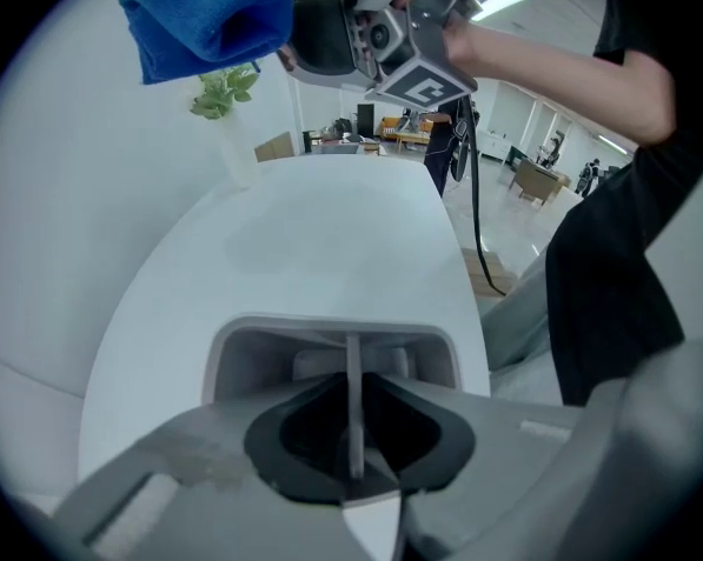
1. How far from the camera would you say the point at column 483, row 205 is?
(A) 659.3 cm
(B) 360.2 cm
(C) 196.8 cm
(C) 196.8 cm
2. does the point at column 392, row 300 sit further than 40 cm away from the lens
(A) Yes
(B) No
(B) No
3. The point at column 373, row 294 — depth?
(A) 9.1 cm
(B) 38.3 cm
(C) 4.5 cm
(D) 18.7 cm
(D) 18.7 cm
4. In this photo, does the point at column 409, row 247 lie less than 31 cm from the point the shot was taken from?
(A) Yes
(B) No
(A) Yes
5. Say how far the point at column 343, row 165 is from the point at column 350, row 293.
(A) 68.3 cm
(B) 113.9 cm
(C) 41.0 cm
(C) 41.0 cm
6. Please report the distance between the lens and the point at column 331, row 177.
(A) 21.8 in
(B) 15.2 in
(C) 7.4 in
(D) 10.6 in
(B) 15.2 in
